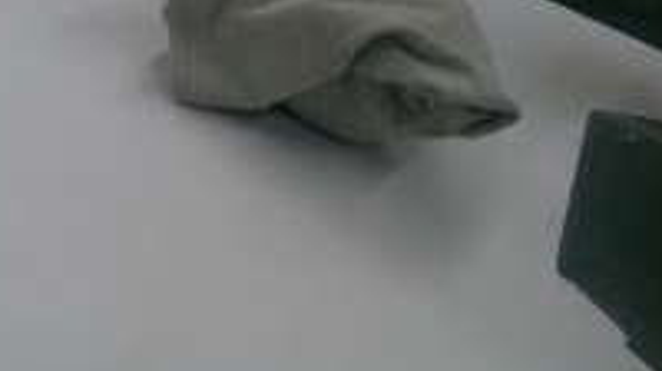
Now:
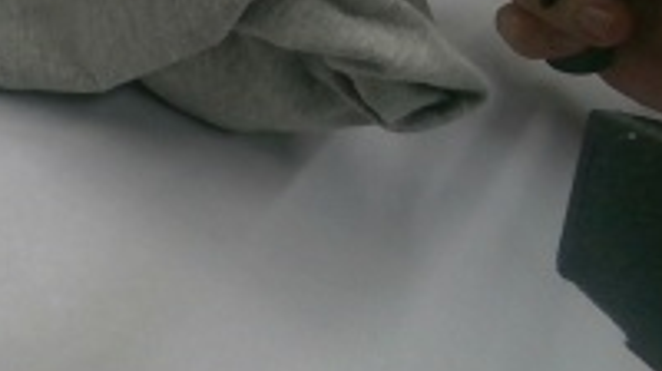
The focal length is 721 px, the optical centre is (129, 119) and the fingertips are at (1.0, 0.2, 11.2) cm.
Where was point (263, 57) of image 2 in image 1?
[368, 86]
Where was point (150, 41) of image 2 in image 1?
[295, 75]
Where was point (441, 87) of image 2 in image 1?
[483, 108]
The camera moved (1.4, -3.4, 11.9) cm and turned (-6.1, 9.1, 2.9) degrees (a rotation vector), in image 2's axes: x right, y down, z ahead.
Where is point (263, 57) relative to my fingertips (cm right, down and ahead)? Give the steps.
Match in image 1: (368, 86)
Lens distortion: small
Corrected for the turn = (368, 86) rotated by (6.1, -9.1, -2.9) degrees = (244, 2)
Shift in y = 2 - 57 = -55 px
Pixels from centre = 2 - 119 = -117 px
Depth = (focal length × move down - pixels from centre × move ahead) / shift = (721 × (-3.4) - (-117) × 11.9) / (-55) = (-2451.4 - (-1392.3)) / (-55) = -1059.1 / (-55) = 19.3 cm
Right of the camera = (x - centre x) × depth / focal length = (263 - 129) × 19.3 / 721 = 3.6 cm
Down from the camera = (y - centre y) × depth / focal length = (57 - 119) × 19.3 / 721 = -1.7 cm
Offset = (right, down, depth) - fingertips = (3.6, -1.7, 19.3) - (1.0, 0.2, 11.2) = (2.6, -1.9, 8.1) cm
Is that point where the fingertips would close? no
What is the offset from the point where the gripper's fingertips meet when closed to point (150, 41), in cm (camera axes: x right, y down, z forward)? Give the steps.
Match in image 1: (295, 75)
Lens distortion: small
Corrected for the turn = (295, 75) rotated by (6.1, -9.1, -2.9) degrees = (175, -6)
Shift in y = -6 - 41 = -47 px
Pixels from centre = -6 - 119 = -125 px
Depth = (focal length × move down - pixels from centre × move ahead) / shift = (721 × (-3.4) - (-125) × 11.9) / (-47) = (-2451.4 - (-1487.5)) / (-47) = -963.9 / (-47) = 20.5 cm
Right of the camera = (x - centre x) × depth / focal length = (150 - 129) × 20.5 / 721 = 0.6 cm
Down from the camera = (y - centre y) × depth / focal length = (41 - 119) × 20.5 / 721 = -2.2 cm
Offset = (right, down, depth) - fingertips = (0.6, -2.2, 20.5) - (1.0, 0.2, 11.2) = (-0.4, -2.4, 9.3) cm
Is that point where the fingertips would close? no
